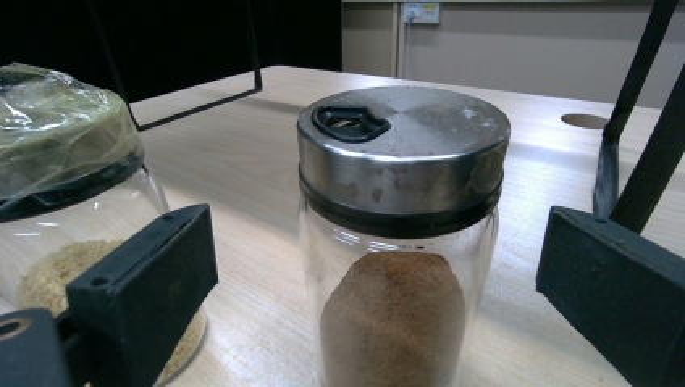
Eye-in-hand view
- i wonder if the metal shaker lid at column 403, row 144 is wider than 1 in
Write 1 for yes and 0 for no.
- 1
